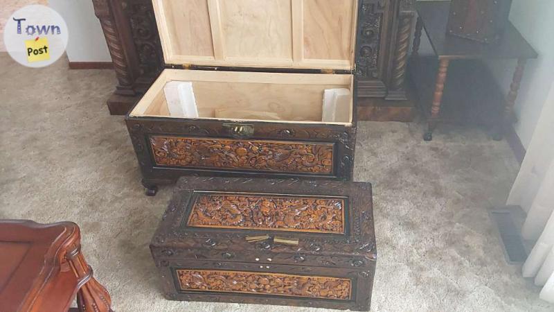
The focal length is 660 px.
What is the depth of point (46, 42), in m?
4.007
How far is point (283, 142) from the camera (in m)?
2.681
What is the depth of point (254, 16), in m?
2.945
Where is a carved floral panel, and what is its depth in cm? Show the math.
Position in the image: (243, 154)
Endpoints: (152, 150), (332, 159)
Size in the image = √((332 − 152)² + (159 − 150)²) = 180 px
Actual size ≈ 74.8 cm
Depth = focal length × actual size / size in the image = 660 × 74.8 / 180 = 274.3 cm
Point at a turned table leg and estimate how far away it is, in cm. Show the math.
Position in the image: (437, 98)
Endpoints: (428, 140), (445, 59)
Size in the image = √((445 − 428)² + (140 − 59)²) = 83 px
Actual size ≈ 39.0 cm
Depth = focal length × actual size / size in the image = 660 × 39.0 / 83 = 310.1 cm
